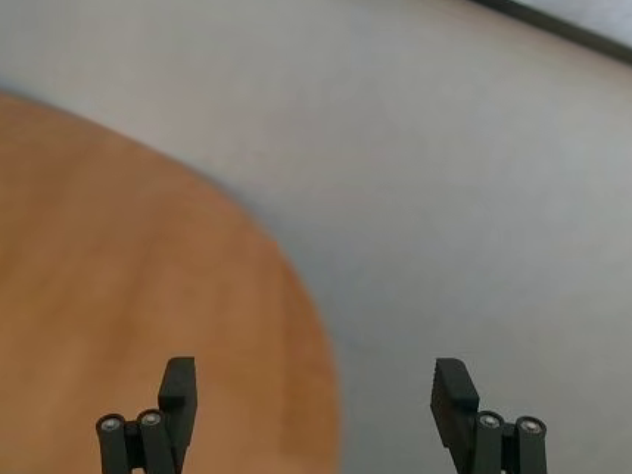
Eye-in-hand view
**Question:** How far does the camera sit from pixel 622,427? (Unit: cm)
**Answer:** 60.6 cm

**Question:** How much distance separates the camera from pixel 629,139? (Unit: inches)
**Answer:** 19.2 in

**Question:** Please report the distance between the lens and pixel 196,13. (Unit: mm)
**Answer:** 518 mm

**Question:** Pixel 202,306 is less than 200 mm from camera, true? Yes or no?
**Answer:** no

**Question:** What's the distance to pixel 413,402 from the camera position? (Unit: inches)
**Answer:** 25.5 in

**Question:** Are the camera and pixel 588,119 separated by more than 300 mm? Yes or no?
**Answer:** yes

